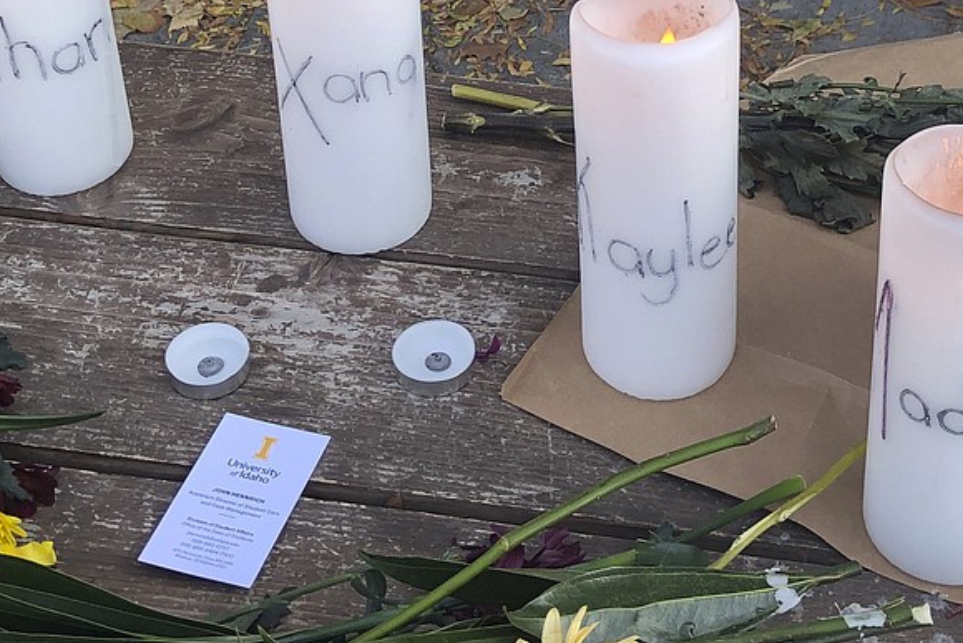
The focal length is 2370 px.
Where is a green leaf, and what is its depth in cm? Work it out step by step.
Position in the image: (656, 602)
Opposite edges: (510, 612), (797, 584)
Size in the image = √((797 - 510)² + (612 - 584)²) = 288 px
Actual size ≈ 10.2 cm
Depth = focal length · actual size / size in the image = 2370 · 10.2 / 288 = 83.9 cm
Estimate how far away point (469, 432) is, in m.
1.029
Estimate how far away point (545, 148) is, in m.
1.208
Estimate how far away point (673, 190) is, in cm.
97.7
